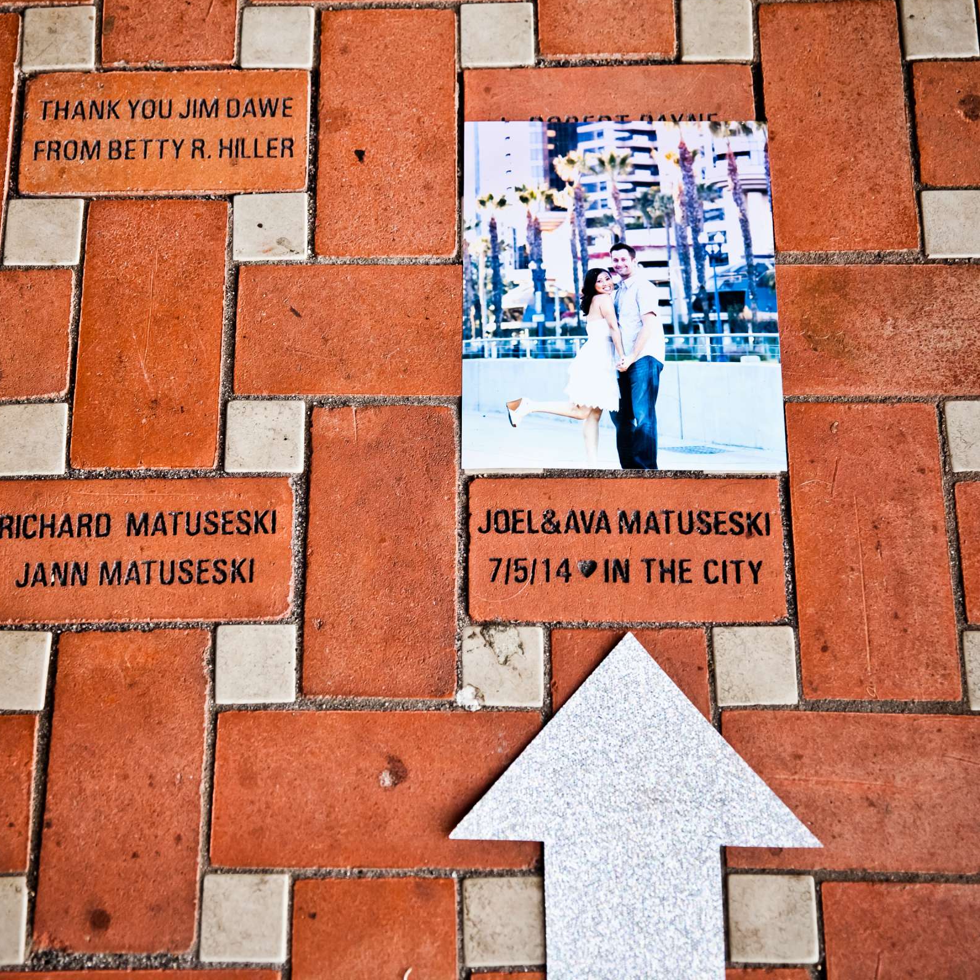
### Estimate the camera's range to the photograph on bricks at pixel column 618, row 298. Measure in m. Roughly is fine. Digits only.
0.68

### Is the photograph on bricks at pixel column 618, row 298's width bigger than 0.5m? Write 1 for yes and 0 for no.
0

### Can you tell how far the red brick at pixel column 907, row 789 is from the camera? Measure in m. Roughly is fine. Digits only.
0.64

